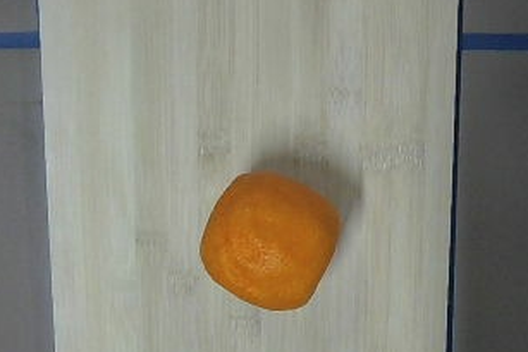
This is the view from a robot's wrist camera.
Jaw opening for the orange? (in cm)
I'd put it at 6.7 cm.

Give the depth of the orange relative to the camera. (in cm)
Looks like 41.2 cm.

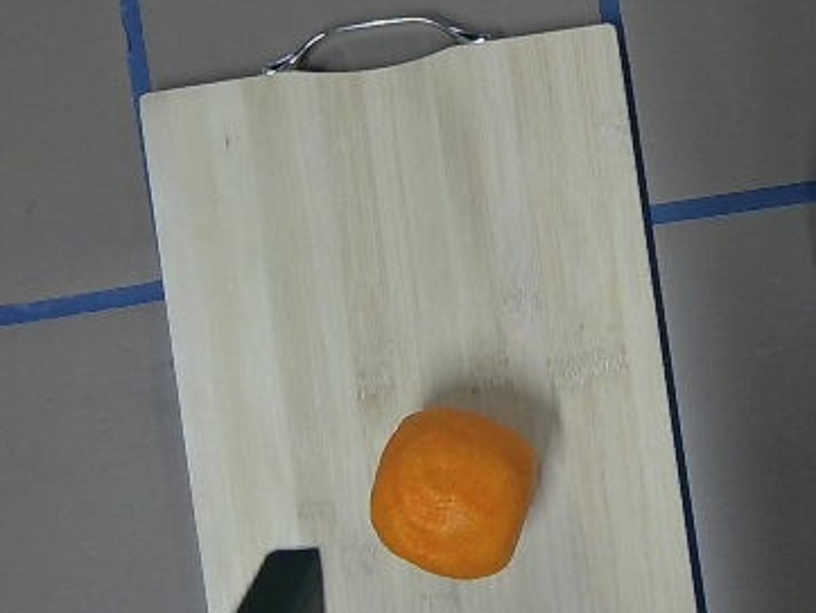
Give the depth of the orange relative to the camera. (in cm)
Looks like 44.6 cm.

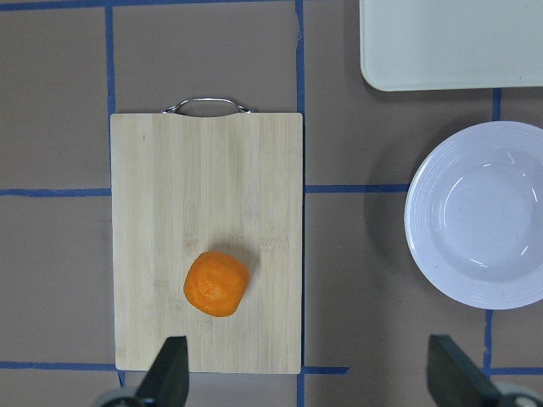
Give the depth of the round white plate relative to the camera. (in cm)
Looks like 49.0 cm.

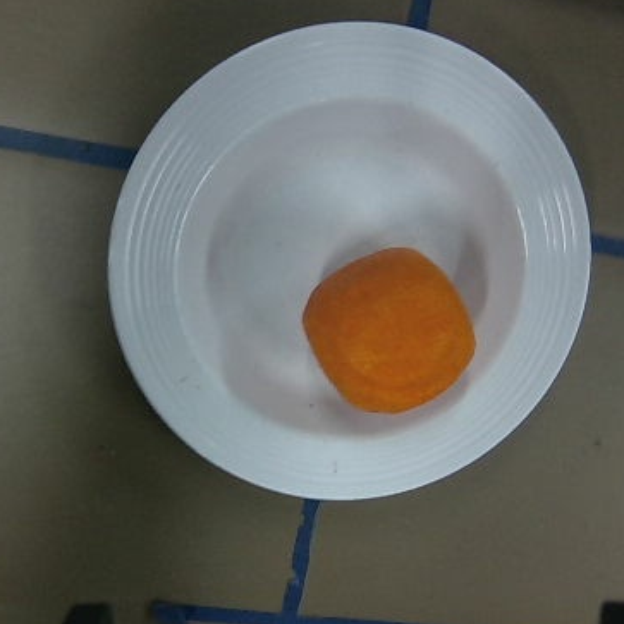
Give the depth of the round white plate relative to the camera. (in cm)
Looks like 36.2 cm.

